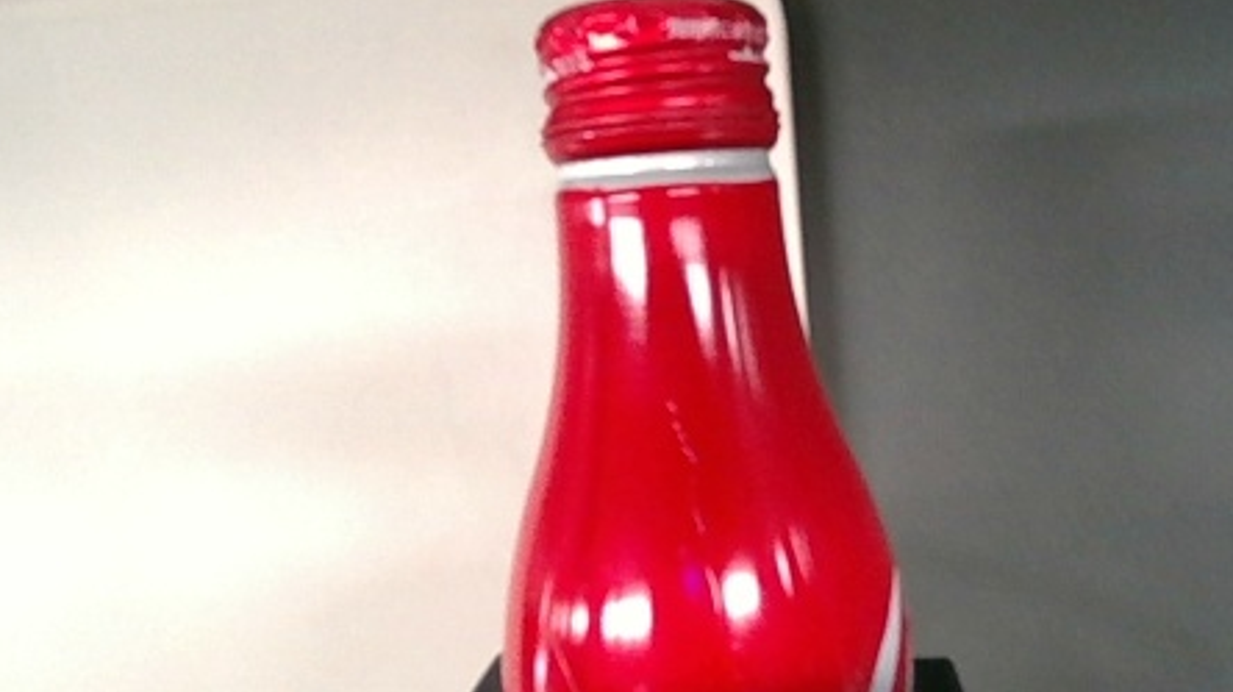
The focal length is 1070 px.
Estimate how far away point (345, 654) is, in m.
0.292
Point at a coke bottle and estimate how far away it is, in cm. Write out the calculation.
Location: (706, 629)
Endpoints: (529, 500), (870, 500)
Span in pixels = 870 - 529 = 341 px
Real span: about 4.0 cm
Depth = focal length * real span / span in pixels = 1070 * 4.0 / 341 = 12.6 cm
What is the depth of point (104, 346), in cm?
28.5
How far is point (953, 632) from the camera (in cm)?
27.8
